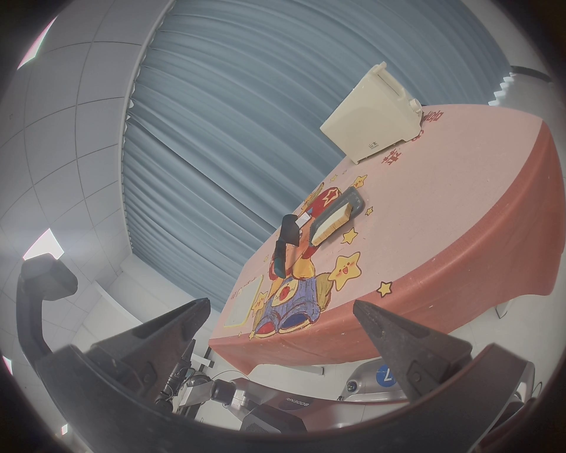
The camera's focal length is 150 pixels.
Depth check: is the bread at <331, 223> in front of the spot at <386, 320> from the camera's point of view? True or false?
False.
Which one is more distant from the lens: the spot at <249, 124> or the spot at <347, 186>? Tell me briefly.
The spot at <249, 124>, by depth.
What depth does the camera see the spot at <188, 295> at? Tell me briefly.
301.3 centimeters or so.
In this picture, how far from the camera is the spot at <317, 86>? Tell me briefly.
Approximately 76.7 centimeters.
